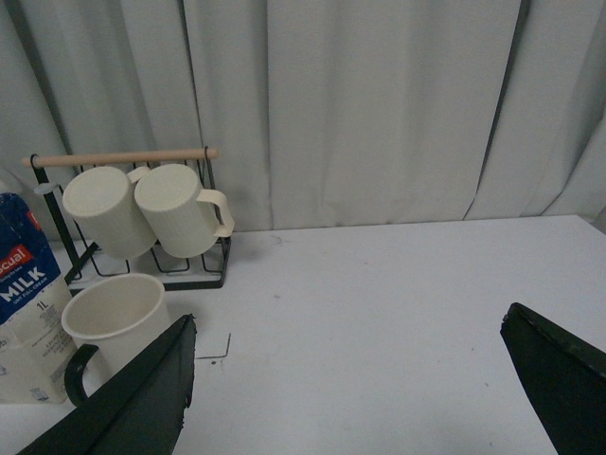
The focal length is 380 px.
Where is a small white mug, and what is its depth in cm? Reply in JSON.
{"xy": [118, 315], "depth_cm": 41.8}
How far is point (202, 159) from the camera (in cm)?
49.5
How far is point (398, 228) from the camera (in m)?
0.652
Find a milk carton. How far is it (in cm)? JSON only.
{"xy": [36, 350], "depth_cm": 34.2}
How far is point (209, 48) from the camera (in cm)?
46.5
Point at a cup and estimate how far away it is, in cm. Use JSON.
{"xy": [177, 208], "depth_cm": 42.0}
